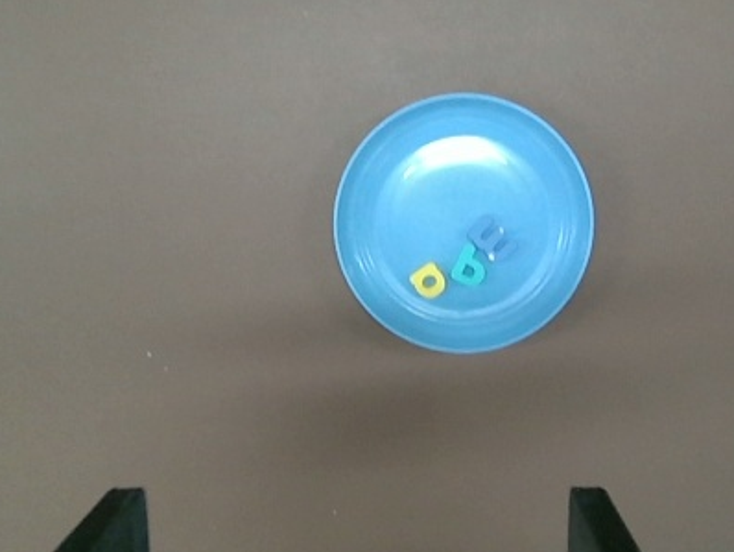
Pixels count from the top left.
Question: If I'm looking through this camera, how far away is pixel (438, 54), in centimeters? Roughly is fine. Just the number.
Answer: 55

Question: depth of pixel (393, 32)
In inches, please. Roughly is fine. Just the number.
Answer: 22

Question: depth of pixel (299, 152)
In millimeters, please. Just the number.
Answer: 567

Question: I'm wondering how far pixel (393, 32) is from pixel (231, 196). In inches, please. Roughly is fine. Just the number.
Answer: 7

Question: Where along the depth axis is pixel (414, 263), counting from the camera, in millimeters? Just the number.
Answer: 567

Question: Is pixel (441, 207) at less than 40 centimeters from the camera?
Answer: no

